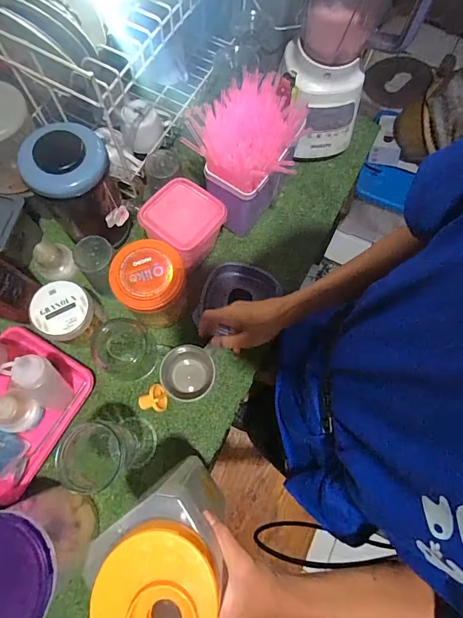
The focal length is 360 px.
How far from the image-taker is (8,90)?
50.4cm

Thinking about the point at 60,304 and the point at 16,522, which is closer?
the point at 16,522

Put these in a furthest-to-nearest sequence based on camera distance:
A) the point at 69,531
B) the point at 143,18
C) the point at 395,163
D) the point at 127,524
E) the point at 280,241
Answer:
1. the point at 395,163
2. the point at 280,241
3. the point at 69,531
4. the point at 143,18
5. the point at 127,524

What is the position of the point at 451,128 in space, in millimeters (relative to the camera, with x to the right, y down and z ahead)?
(803, -668, 1306)

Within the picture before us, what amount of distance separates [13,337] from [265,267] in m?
0.460

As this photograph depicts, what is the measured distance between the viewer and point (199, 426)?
2.008 feet

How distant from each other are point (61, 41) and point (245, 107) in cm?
24.2

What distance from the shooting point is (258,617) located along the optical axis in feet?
1.123

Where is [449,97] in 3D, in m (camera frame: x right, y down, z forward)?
(0.778, -0.761, 1.265)

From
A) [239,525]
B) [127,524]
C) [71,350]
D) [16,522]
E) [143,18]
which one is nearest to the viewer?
[127,524]

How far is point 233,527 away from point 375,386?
111.4 cm

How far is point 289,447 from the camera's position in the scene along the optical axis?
557 millimetres

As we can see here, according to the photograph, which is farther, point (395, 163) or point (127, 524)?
point (395, 163)

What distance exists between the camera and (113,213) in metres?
0.574

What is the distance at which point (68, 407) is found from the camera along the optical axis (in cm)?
60.1

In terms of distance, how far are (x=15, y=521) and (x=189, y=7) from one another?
717 millimetres

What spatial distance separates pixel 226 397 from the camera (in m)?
0.627

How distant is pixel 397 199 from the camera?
1.389 m

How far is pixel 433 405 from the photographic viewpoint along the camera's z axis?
25.3 centimetres

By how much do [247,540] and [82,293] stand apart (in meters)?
1.048

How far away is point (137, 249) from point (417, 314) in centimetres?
38.1

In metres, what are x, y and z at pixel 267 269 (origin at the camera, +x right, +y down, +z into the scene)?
(0.068, -0.080, 0.693)

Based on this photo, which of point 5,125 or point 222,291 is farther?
point 222,291
